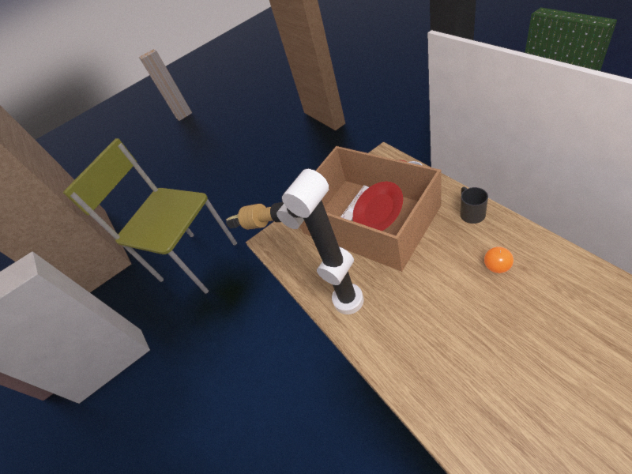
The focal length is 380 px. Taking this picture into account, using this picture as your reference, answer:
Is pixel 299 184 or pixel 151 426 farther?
pixel 151 426

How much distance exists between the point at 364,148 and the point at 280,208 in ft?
6.456

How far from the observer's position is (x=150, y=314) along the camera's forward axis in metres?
2.373

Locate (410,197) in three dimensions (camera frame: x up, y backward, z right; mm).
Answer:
(141, -1375, 341)

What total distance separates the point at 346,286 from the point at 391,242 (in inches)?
7.30

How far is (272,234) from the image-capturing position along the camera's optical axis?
4.745ft

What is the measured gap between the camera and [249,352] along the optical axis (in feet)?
6.686

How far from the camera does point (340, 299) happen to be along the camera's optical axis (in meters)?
1.134

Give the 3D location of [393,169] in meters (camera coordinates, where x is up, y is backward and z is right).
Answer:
(0.233, -1.314, 0.266)

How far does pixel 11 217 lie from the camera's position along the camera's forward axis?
2.094 meters

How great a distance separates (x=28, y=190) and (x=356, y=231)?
193.0 centimetres

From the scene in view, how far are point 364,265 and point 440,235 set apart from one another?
0.882 feet

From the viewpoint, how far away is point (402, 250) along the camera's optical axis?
3.754 feet

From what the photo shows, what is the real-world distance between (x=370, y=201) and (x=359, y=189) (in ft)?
0.723

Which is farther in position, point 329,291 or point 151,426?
point 151,426

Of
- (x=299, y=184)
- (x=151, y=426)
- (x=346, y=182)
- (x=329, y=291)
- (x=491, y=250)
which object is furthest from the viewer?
(x=151, y=426)

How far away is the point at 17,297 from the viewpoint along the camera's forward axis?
1.592m

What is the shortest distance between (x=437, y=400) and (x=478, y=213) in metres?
0.588

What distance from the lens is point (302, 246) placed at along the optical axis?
137.3cm

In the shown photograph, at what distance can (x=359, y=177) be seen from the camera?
1.453 metres

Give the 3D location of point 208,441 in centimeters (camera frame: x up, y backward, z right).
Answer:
(-96.8, -180.3, -50.7)

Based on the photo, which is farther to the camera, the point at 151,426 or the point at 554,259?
the point at 151,426

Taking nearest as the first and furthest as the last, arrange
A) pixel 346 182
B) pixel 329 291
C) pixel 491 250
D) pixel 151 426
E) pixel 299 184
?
1. pixel 299 184
2. pixel 491 250
3. pixel 329 291
4. pixel 346 182
5. pixel 151 426
